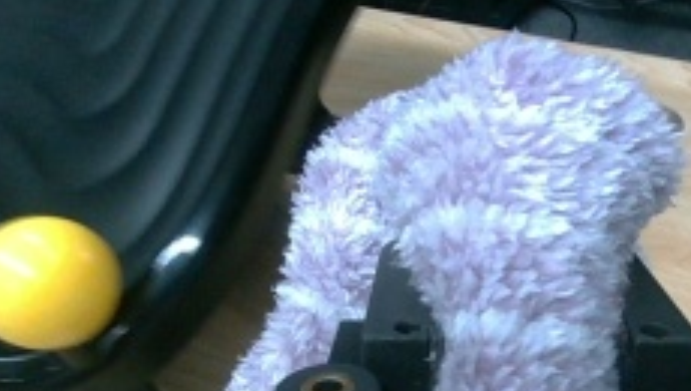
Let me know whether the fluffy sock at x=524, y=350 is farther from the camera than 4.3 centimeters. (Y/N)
Y

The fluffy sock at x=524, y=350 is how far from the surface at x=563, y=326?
about 0.6 centimeters

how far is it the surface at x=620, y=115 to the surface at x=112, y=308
about 13.4 centimeters

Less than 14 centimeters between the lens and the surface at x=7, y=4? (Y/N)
N

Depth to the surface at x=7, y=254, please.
about 16.0 centimeters

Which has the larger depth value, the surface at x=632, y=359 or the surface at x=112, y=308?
the surface at x=112, y=308

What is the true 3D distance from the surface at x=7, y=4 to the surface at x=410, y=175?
about 25.2 centimeters

